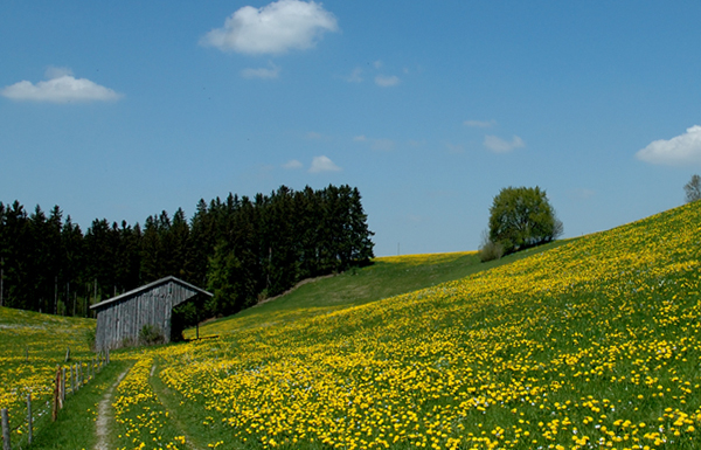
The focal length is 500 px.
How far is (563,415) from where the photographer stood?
1060 centimetres

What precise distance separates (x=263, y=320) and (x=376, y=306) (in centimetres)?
3161

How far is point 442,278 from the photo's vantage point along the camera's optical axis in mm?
69875

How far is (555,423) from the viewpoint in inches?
385

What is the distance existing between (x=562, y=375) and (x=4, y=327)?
221 feet

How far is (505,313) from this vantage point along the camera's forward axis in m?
26.0

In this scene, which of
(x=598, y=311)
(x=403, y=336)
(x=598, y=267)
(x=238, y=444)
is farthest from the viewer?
(x=598, y=267)

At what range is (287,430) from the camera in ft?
42.7

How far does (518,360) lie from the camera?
1600 cm

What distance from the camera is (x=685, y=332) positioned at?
15.0 meters

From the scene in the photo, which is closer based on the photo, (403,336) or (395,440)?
(395,440)

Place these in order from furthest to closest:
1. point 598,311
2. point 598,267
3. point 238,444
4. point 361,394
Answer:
point 598,267, point 598,311, point 361,394, point 238,444

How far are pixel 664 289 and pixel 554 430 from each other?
15.8m

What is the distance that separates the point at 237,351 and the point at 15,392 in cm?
1439

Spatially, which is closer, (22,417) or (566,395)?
(566,395)

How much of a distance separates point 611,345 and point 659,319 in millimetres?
3122

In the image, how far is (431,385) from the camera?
1498 centimetres

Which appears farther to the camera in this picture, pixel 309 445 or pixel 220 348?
pixel 220 348

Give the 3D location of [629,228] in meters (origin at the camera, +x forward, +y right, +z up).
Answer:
(49.19, 27.33, -0.34)

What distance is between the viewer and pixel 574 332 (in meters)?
18.2

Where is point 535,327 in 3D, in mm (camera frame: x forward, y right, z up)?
(20562, 7594, -4216)

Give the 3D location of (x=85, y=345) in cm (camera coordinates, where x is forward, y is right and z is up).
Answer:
(5334, -2815, -1280)

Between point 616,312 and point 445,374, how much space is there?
28.2 ft
